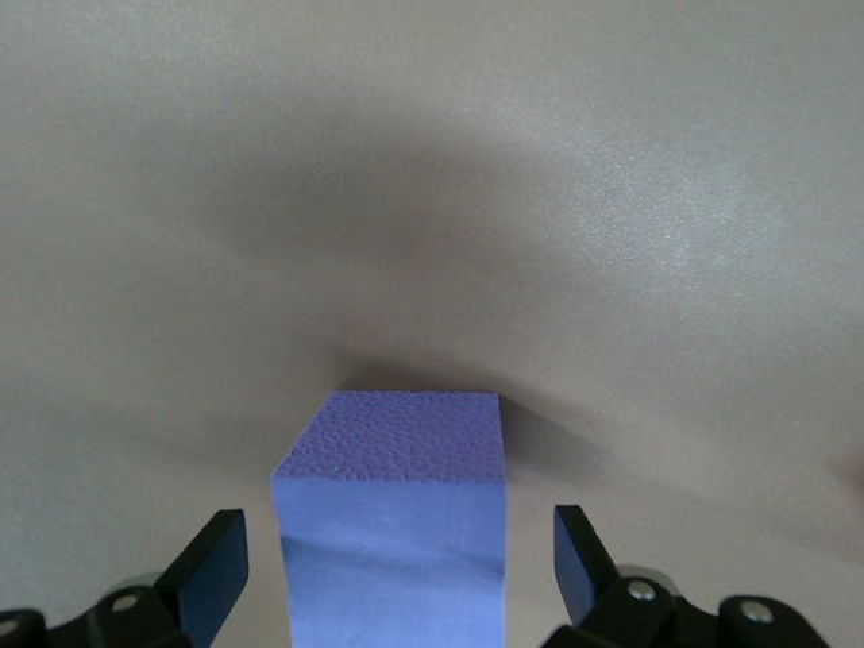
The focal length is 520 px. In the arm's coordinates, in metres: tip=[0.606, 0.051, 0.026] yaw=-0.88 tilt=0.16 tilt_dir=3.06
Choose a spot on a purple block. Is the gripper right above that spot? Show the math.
Purple block: at (393, 519)
Spot straight below the gripper: (400, 516)
Error right in the picture ≈ 0.003 m
Error up in the picture ≈ 0.017 m
Picture right, in the arm's axes = (cos(yaw), sin(yaw)) = (cos(-0.88), sin(-0.88)) = (0.637, -0.771)
Picture up, in the arm's axes = (-sin(yaw), cos(yaw)) = (0.771, 0.637)
Move = error right × picture right + error up × picture up = 0.003 × (0.637, -0.771) + 0.017 × (0.771, 0.637) = (0.015, 0.009) m
Goal = tip + move = (0.606, 0.051) + (0.015, 0.009) = (0.621, 0.060) m
Distance to move = √(0.015² + 0.009²) = 0.017 m
Lined up (within 0.02 m)? 0.017 < 0.02, so yes
